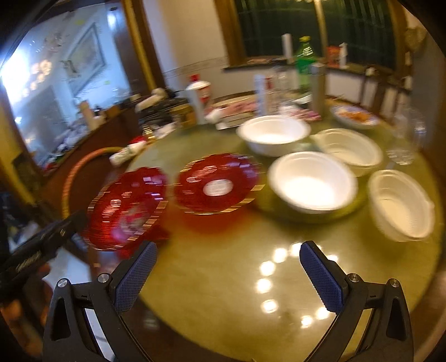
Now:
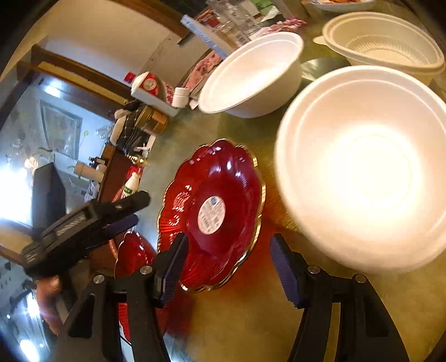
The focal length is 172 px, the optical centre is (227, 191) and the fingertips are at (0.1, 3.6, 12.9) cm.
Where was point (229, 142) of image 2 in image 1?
[252, 158]
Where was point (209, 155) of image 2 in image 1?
[236, 158]
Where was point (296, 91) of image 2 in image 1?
[287, 153]
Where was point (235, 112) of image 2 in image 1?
[253, 145]
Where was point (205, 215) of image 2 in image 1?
[211, 186]
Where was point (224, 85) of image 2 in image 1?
[255, 129]
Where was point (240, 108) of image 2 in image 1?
[257, 145]
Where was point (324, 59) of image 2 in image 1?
[310, 145]
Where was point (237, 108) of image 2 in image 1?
[256, 144]
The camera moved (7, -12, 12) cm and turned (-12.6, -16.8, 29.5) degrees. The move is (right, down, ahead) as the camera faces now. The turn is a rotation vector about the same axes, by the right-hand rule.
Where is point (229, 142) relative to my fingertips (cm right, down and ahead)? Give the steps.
Same point in image 1: (252, 158)
Lens distortion: small
Without the rotation = (252, 158) rotated by (12.6, 16.8, -29.5) degrees = (275, 90)
Shift in y = 90 − 142 = -52 px
Pixels from centre = 90 − 191 = -101 px
Depth = (focal length × move down − pixels from centre × move ahead) / shift = (172 × (-12) − (-101) × 12) / (-52) = (-2064 − (-1212)) / (-52) = -852 / (-52) = 16.4 cm
Right of the camera ≈ 0.2 cm
Down from the camera ≈ -4.8 cm
Offset = (right, down, depth) − fingertips = (0.2, -4.8, 16.4) − (0.1, 3.6, 12.9) = (0.1, -8.4, 3.5) cm
Would closing now pinch that exact spot? no
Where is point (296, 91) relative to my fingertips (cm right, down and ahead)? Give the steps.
Same point in image 1: (287, 153)
Lens distortion: too large to triangulate
Estimated depth ≈ 15.3 cm
Right of the camera ≈ 7.5 cm
Down from the camera ≈ -10.9 cm
Offset = (right, down, depth) − fingertips = (7.5, -10.9, 15.3) − (0.1, 3.6, 12.9) = (7.4, -14.5, 2.4) cm
Would closing now pinch that exact spot? no
